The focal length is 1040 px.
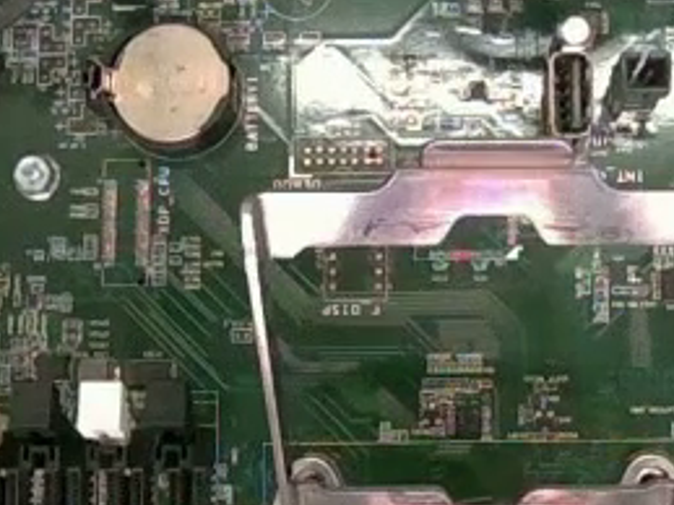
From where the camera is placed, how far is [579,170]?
0.560ft

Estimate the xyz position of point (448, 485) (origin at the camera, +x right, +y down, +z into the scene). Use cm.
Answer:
(1.8, 3.8, 16.5)

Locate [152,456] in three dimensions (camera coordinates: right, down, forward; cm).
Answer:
(-2.9, 3.3, 16.6)

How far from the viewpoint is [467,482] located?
165 millimetres

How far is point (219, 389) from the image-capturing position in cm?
17.2

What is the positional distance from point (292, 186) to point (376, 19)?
32 millimetres

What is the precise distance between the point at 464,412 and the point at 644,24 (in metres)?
0.072

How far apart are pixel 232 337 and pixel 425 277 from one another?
0.033m

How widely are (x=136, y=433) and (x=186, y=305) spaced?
0.024 metres

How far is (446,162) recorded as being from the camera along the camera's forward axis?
0.561ft

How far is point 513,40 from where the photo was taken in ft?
0.582

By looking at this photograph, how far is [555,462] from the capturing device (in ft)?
0.538

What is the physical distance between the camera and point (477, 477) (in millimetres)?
165

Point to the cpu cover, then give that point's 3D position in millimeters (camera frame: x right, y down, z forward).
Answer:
(493,212), at (26, -7, 172)

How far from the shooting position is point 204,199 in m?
0.178
